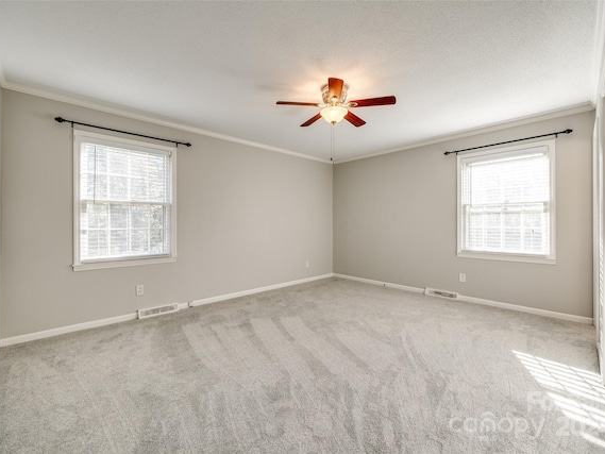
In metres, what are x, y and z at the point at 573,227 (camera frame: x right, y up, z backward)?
(3.19, 0.00, -3.49)

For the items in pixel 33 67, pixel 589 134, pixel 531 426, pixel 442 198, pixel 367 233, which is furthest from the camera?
pixel 367 233

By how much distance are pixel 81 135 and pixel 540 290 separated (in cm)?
572

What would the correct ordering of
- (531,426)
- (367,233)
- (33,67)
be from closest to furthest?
(531,426) → (33,67) → (367,233)

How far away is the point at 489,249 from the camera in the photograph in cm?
417

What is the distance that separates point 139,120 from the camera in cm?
356

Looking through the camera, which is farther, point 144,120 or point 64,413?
point 144,120

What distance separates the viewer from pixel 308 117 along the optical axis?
12.1 ft

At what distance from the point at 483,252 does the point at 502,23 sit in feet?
10.0

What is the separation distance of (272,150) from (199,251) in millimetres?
2157

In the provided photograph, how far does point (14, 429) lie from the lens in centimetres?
163

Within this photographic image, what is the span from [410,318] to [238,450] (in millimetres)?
2635

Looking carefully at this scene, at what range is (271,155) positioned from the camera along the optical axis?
16.7ft

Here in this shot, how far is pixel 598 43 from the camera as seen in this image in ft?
7.11

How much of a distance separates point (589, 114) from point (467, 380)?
134 inches

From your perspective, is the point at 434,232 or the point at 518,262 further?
the point at 434,232

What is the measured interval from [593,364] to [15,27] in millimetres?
5075

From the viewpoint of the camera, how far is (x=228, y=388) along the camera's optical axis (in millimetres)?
2063

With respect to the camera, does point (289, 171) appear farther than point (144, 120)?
Yes

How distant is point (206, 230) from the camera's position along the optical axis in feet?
13.9

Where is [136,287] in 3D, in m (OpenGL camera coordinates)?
(-2.05, -0.75, -3.54)

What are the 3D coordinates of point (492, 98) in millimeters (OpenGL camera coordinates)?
(2028, 1375, -3148)

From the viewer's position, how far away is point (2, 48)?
7.21ft
